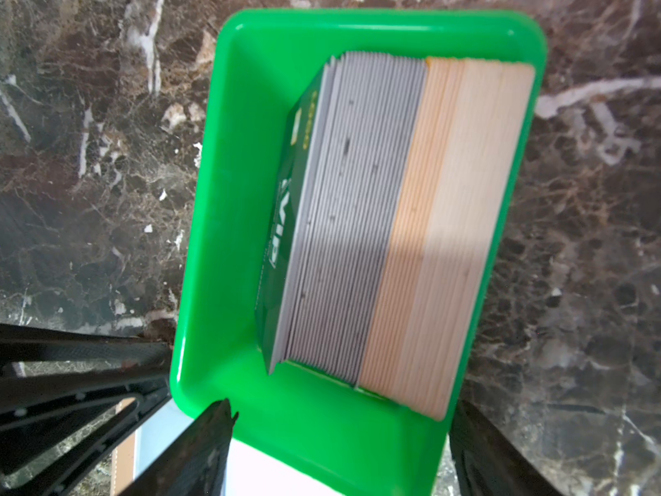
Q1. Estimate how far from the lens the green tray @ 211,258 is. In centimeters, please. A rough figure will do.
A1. 10 cm

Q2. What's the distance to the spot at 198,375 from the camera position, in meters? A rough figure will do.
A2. 0.11 m

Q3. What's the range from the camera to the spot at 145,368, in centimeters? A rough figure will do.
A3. 12 cm

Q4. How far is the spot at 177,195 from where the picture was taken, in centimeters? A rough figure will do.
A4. 15 cm

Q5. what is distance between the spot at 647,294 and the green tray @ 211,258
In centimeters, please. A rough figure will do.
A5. 15 cm

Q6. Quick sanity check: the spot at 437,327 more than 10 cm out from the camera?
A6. no

